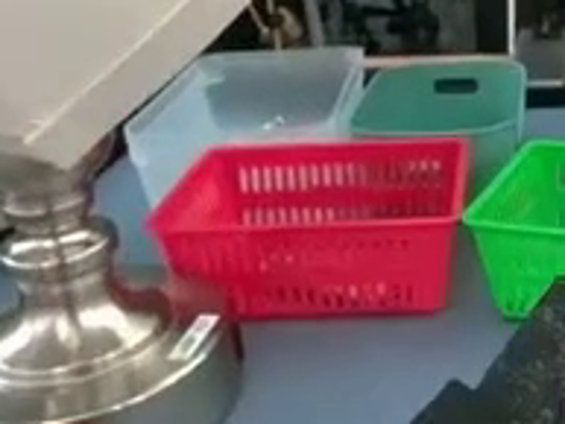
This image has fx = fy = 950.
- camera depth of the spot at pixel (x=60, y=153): 30.0 centimeters
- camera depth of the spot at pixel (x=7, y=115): 29.1 centimeters
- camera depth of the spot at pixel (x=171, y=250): 46.9 centimeters
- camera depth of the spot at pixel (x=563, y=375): 7.3 centimeters
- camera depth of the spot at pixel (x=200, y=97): 72.4 centimeters
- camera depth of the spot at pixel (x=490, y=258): 43.4 centimeters
